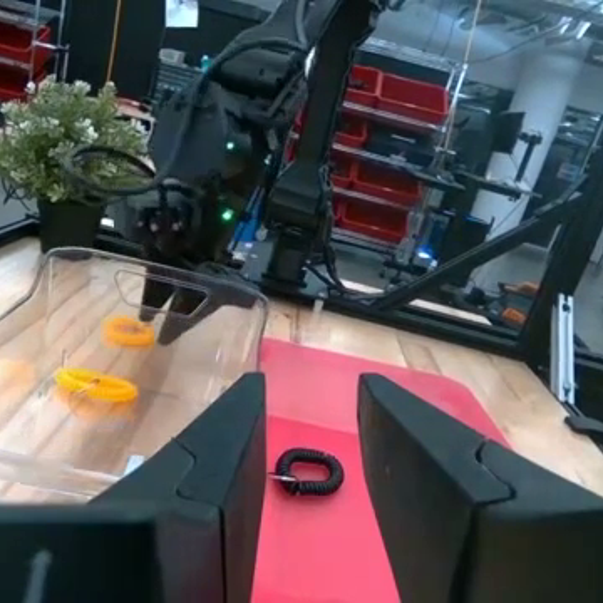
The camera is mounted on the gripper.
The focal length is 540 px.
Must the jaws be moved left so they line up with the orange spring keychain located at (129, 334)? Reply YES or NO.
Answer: YES.
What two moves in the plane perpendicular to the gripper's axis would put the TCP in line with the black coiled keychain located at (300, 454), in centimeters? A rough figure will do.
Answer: Go 2 cm right and 19 cm down.
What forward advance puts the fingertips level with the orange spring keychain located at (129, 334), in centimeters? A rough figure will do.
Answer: About 33 cm, forward only.
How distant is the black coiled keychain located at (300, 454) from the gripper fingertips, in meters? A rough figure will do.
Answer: Around 0.32 m, I'd say.
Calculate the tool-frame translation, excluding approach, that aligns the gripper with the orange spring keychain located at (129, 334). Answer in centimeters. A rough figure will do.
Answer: Move 13 cm left and 12 cm down.
